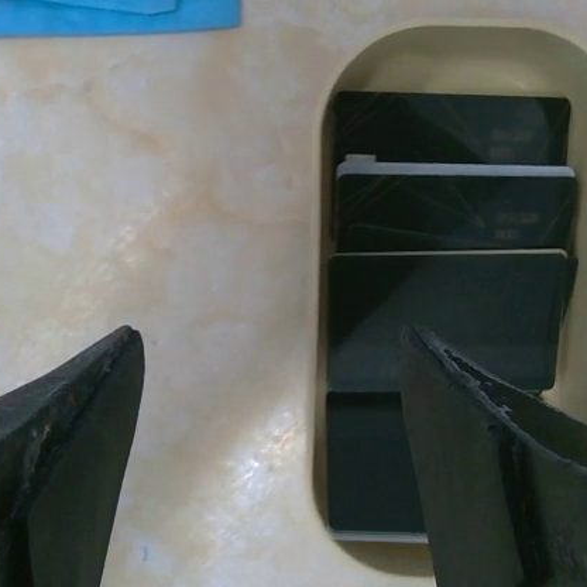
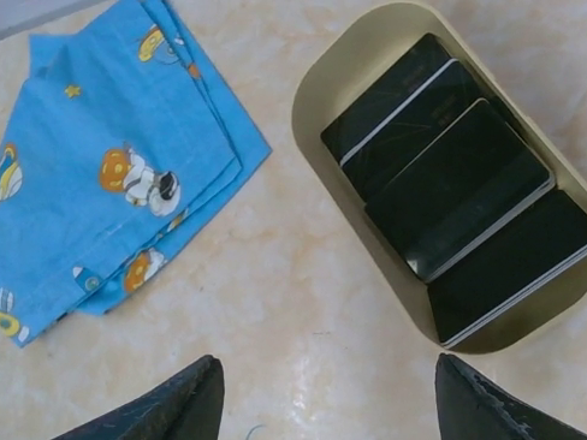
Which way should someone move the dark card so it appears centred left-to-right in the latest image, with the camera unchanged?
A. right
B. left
B.
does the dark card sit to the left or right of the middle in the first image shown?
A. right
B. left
A.
